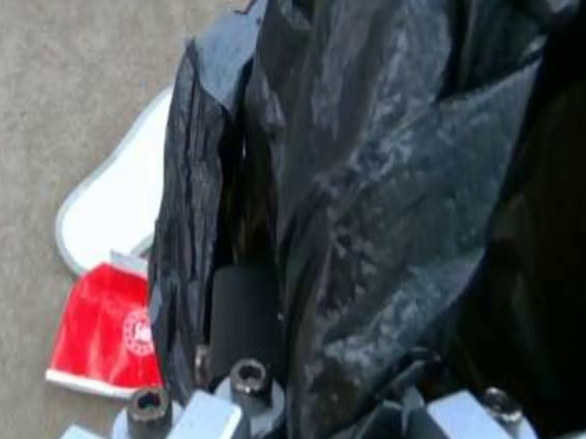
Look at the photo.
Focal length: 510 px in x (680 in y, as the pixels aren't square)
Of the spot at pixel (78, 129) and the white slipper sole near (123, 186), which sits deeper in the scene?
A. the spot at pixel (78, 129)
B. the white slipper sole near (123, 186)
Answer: A.
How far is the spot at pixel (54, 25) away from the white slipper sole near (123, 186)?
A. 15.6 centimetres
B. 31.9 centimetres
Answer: B.
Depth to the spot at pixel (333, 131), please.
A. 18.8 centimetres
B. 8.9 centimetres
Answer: B.
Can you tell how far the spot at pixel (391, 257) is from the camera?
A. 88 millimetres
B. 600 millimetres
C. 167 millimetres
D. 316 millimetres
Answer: A.
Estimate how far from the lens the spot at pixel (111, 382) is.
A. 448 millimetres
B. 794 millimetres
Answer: A.
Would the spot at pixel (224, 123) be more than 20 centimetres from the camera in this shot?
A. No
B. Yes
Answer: A.
